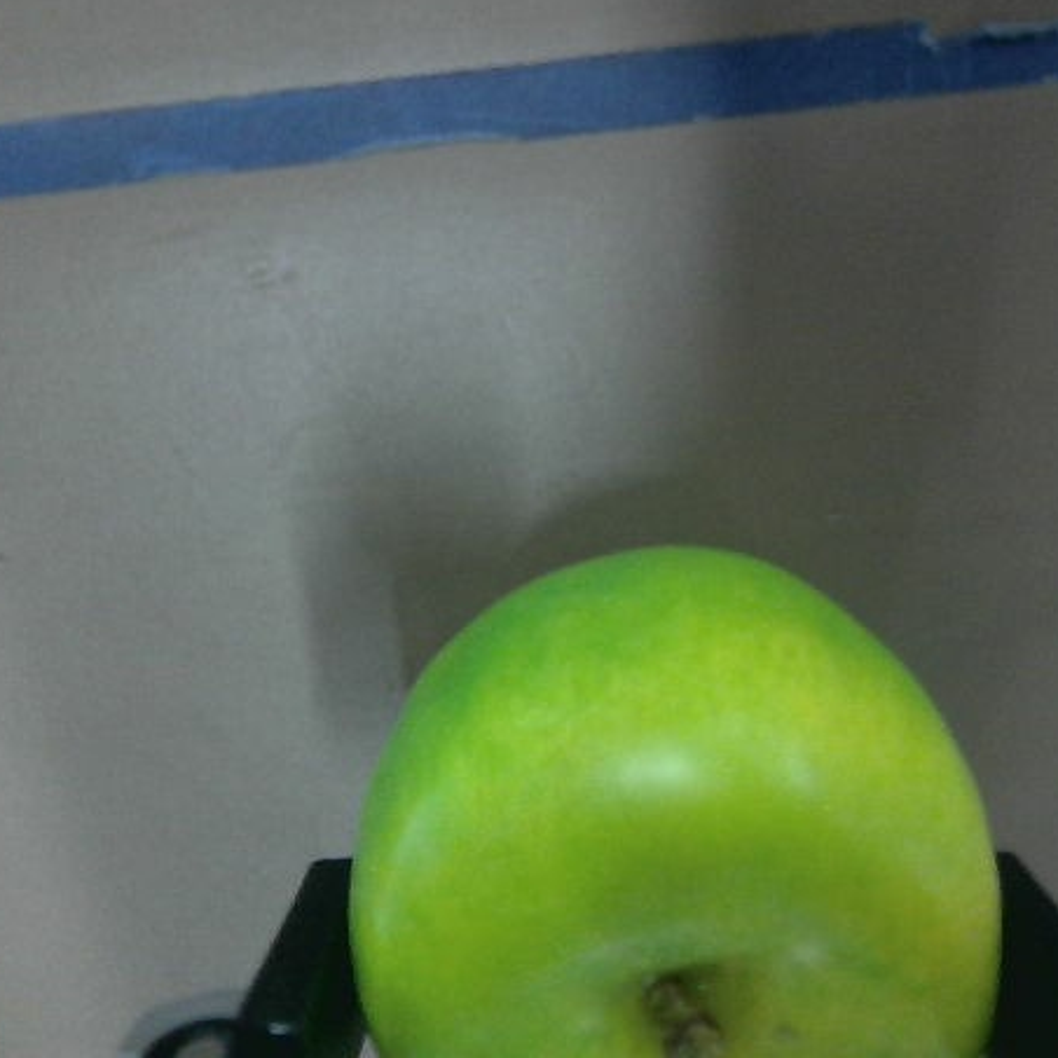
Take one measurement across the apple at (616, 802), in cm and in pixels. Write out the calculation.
True size ≈ 7.3 cm
Endpoints: (366, 802), (979, 802)
Size in the image = 979 - 366 = 613 px
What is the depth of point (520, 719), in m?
0.118
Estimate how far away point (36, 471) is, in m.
0.167
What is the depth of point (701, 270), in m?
0.157
